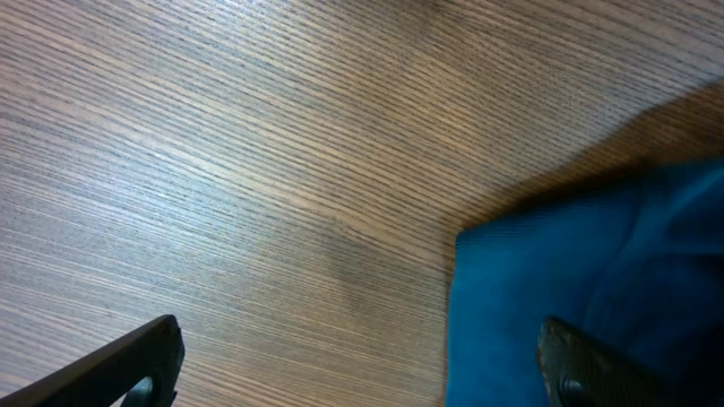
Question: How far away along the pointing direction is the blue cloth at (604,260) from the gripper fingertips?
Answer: 6.5 centimeters

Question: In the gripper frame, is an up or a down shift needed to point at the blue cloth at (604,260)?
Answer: down

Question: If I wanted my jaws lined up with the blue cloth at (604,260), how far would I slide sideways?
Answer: 11.0 centimeters right

